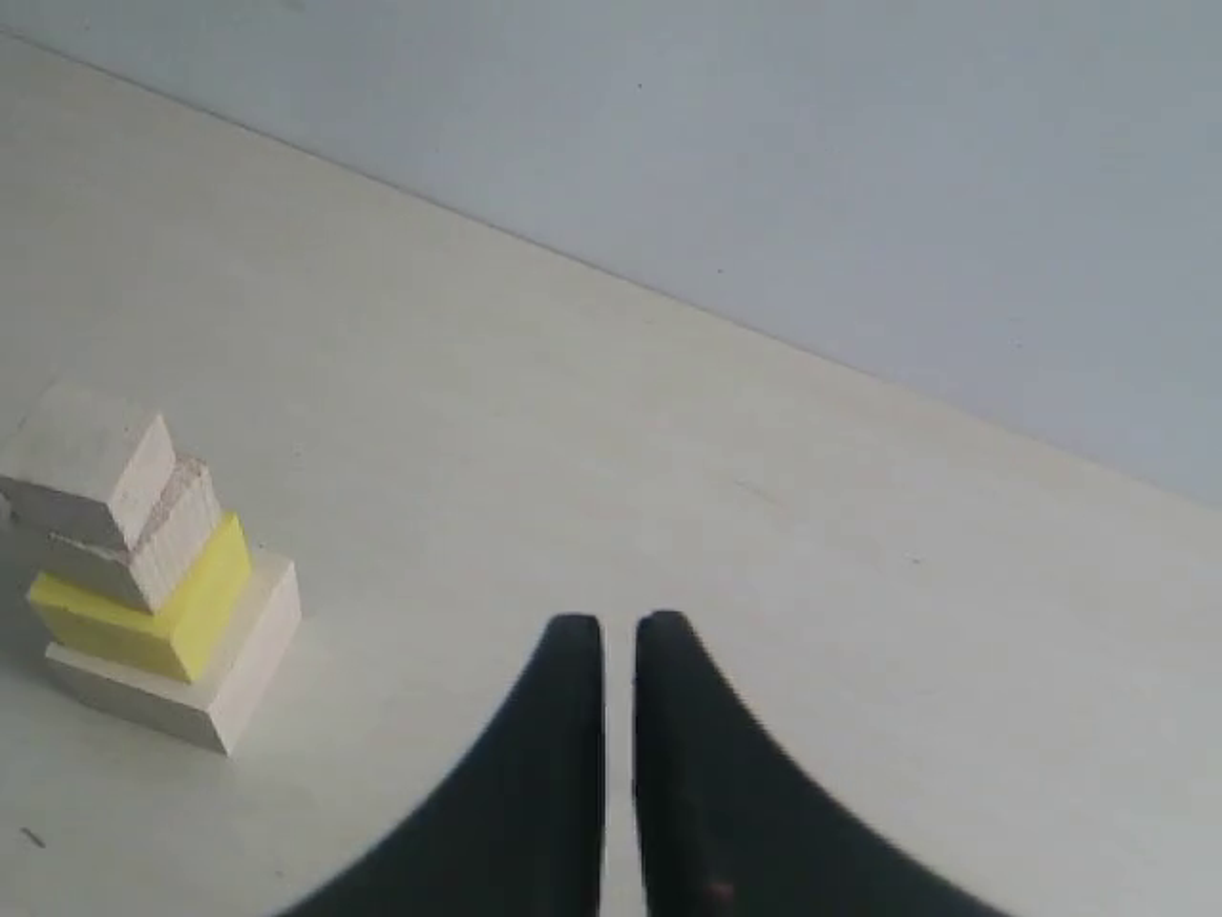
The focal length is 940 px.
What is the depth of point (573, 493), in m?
0.617
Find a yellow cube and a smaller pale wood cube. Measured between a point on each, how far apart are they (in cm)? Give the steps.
Yellow cube: at (172, 644), depth ≈ 39.0 cm
Smaller pale wood cube: at (86, 463), depth ≈ 32.3 cm
Difference across the image ≈ 7.7 cm
Depth difference = 39.0 − 32.3 = 6.7 cm
Straight-line distance = √(difference across the image² + depth difference²) = √(7.7² + 6.7²) = 10.2 cm
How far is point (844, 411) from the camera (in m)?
0.698
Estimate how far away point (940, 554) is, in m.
0.643
